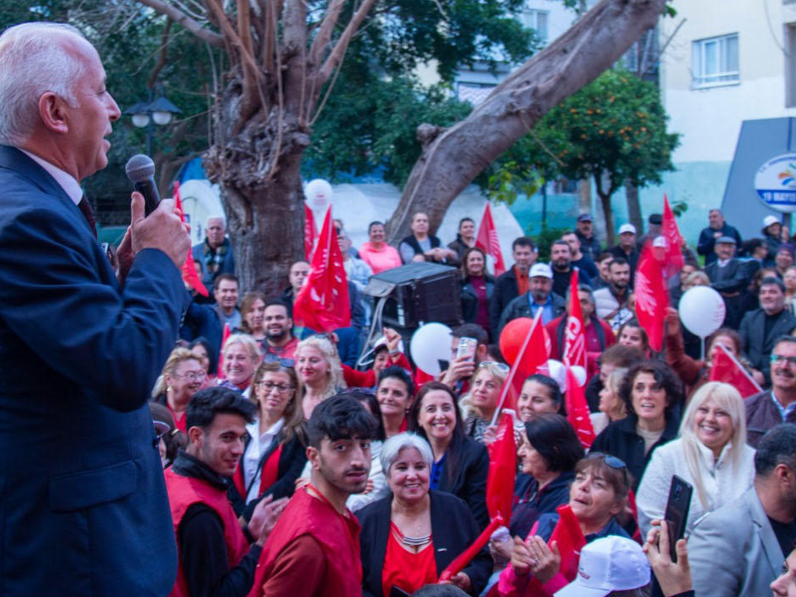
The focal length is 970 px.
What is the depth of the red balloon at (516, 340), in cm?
600.8
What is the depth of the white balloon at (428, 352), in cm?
623.8
